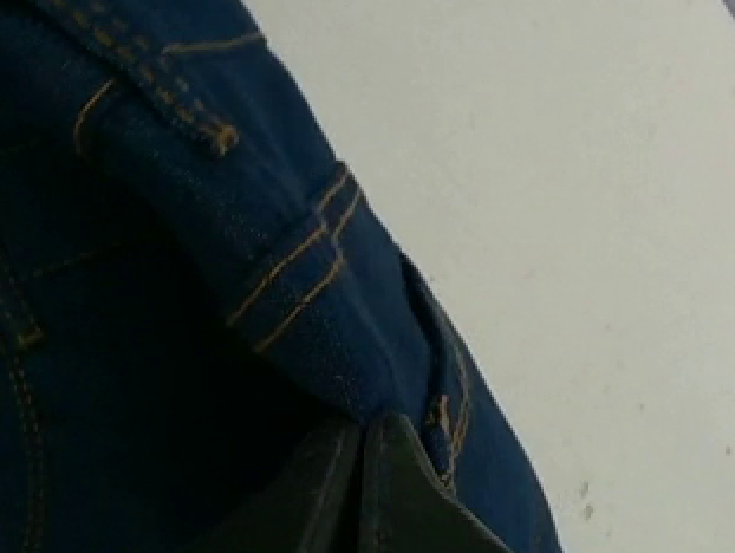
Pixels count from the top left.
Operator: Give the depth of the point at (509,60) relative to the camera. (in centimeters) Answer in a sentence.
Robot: The distance from the camera to the point at (509,60) is 38.9 cm.
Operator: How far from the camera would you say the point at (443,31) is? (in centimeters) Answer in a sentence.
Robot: The estimated depth of the point at (443,31) from the camera is 37.3 cm.
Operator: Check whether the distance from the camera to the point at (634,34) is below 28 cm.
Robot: nope
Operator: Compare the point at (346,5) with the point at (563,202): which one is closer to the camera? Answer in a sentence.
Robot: The nearer to the camera, of the point at (346,5) and the point at (563,202), is the point at (346,5).
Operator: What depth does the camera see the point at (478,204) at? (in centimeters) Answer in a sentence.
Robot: The estimated depth of the point at (478,204) from the camera is 38.0 cm.
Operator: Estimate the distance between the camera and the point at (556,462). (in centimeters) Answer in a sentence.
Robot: The distance between the camera and the point at (556,462) comes out to 40.1 cm.
